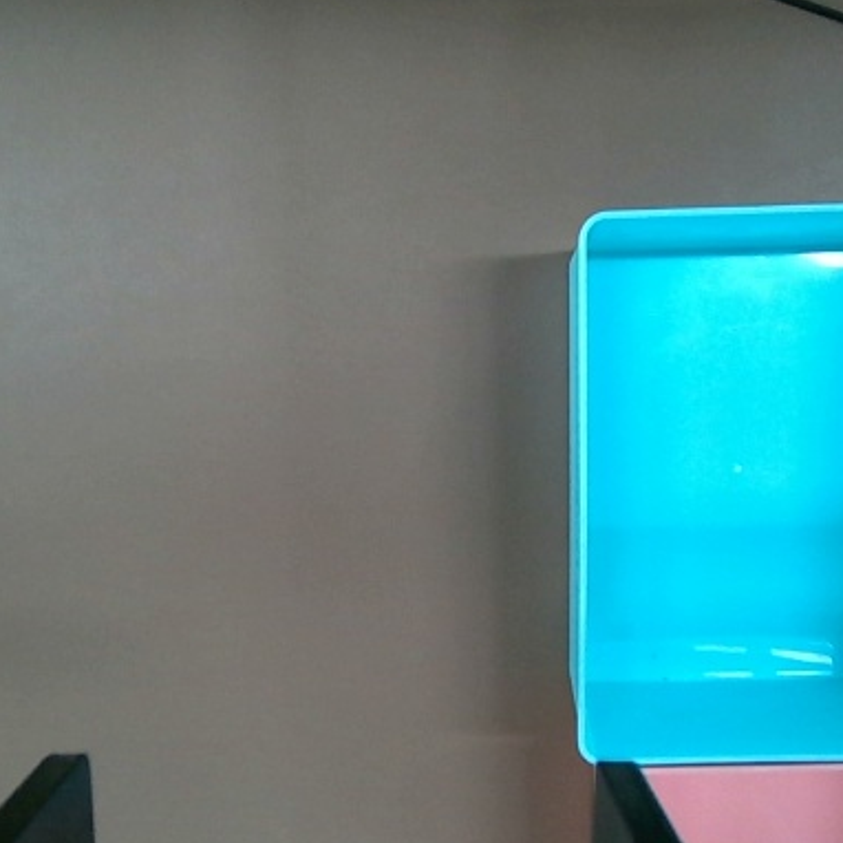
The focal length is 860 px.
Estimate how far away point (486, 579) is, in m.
0.593
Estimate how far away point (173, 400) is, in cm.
58.6
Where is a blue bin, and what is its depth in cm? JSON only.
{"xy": [795, 376], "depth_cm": 56.5}
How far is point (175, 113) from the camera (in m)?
0.560
